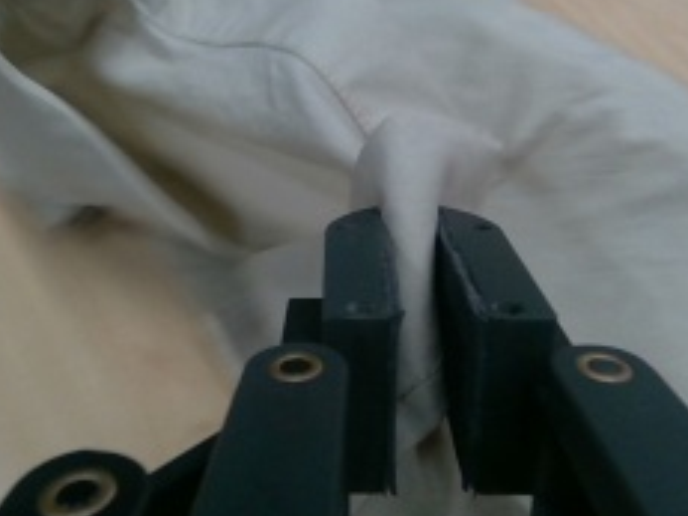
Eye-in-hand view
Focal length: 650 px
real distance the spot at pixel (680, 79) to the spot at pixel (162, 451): 22.6 cm.
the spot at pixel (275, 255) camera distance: 21.0 cm.
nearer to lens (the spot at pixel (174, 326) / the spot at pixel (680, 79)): The spot at pixel (174, 326).
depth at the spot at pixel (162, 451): 18.7 cm.
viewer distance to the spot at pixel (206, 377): 19.9 cm.
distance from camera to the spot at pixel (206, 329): 20.6 cm.
